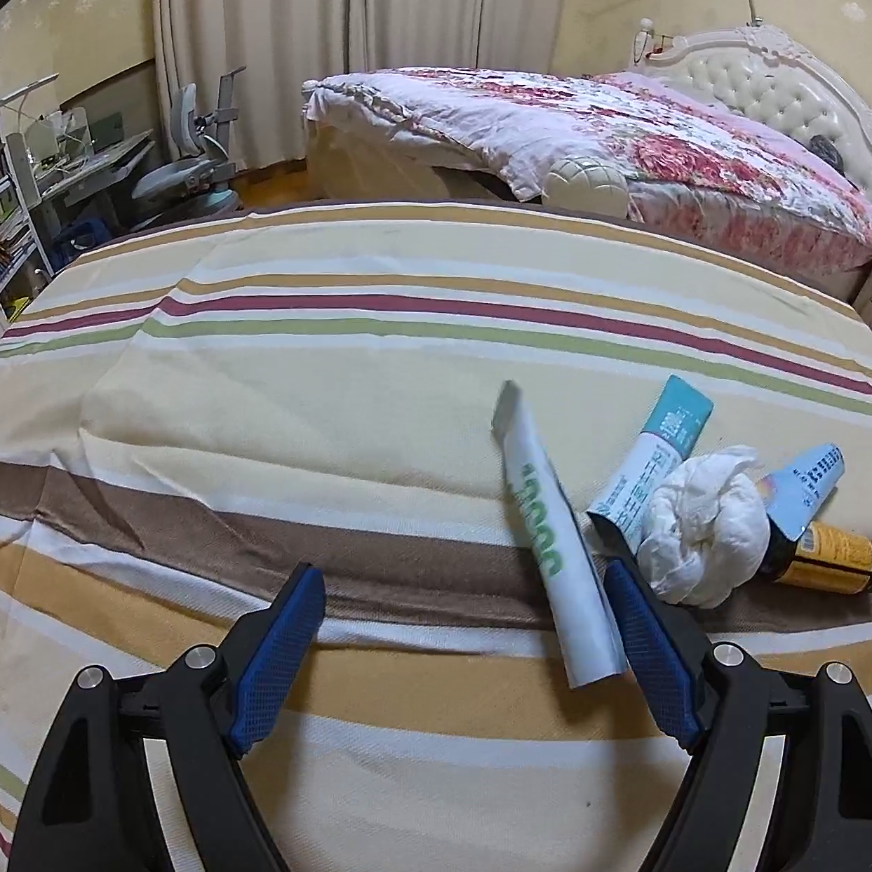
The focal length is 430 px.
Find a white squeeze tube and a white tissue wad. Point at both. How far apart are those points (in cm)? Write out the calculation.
White squeeze tube: at (588, 633), depth ~ 9.7 cm
White tissue wad: at (704, 544), depth ~ 10.1 cm
Difference across the image ~ 4.0 cm
Depth difference = 10.1 - 9.7 = 0.4 cm
Distance = sqrt(difference across the image**2 + depth difference**2) = sqrt(4.0**2 + 0.4**2) = 4.0 cm
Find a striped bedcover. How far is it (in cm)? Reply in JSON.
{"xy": [217, 405], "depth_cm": 15.3}
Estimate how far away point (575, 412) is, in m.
0.159
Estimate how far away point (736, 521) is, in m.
0.094
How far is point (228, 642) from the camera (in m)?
0.076
